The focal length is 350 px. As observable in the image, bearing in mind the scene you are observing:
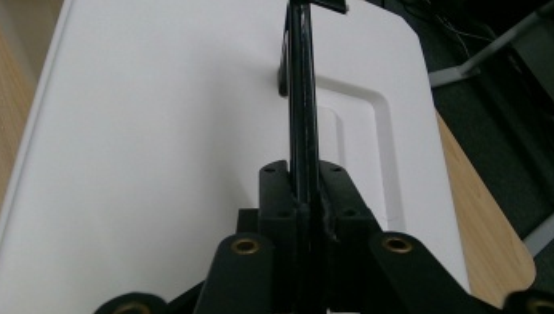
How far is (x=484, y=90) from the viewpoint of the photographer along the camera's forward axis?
62.23 inches

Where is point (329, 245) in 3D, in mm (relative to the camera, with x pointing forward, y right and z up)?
(77, 11, -20)

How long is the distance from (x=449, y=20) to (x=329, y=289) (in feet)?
6.193

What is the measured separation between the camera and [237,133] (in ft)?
0.605

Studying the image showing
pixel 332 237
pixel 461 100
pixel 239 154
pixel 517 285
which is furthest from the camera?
pixel 461 100

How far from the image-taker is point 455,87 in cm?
150.4

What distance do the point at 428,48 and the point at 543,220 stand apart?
0.835 metres

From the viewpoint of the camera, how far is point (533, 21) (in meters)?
1.261

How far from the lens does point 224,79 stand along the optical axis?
7.58 inches

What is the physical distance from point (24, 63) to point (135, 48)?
0.352 feet

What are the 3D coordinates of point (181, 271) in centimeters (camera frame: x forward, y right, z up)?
(14.1, -3.9, -4.7)

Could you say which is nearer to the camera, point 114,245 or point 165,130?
point 114,245

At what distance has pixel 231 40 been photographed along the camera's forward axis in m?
0.203

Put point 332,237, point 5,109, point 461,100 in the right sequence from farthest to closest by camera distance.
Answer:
point 461,100 > point 5,109 > point 332,237

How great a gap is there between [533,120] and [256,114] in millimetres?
1889

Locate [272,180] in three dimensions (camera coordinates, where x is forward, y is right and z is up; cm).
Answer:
(9.9, -0.1, -0.7)

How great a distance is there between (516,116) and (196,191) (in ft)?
6.018

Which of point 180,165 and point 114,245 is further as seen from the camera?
point 180,165

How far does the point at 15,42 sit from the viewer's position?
0.676 ft

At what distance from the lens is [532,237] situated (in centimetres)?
129.1

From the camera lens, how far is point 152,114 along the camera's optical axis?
6.57 inches

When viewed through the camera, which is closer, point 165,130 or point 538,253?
point 165,130

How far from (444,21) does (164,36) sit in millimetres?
1769
